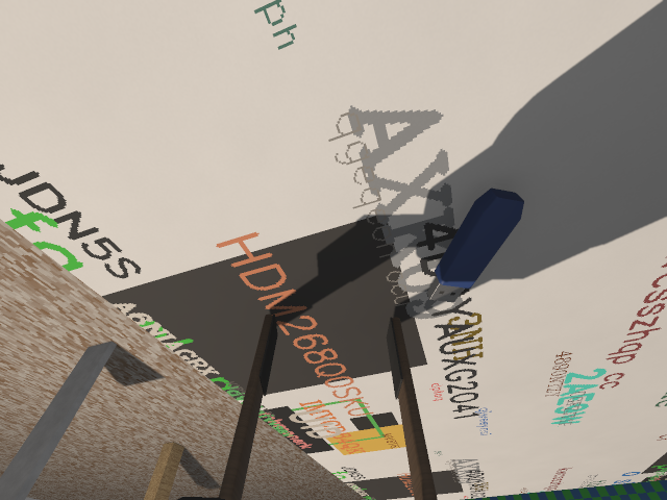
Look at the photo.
If I'm looking through this camera, how far away is the USB stick at (475, 243)?
(A) 109mm (B) 63mm (C) 36mm
(A) 109mm
the surface at (296, 282) further from lens than the surface at (453, 377)
(A) No (B) Yes
(A) No
Which has the larger depth value, the surface at (651, 369) or the surface at (166, 417)?
(A) the surface at (651, 369) (B) the surface at (166, 417)
(B) the surface at (166, 417)
farther from camera: the surface at (118, 381) than the surface at (638, 249)?
(A) Yes (B) No
(A) Yes
How far does the surface at (651, 369) sit from the USB stick at (475, 243)?
(A) 293mm (B) 191mm
(B) 191mm
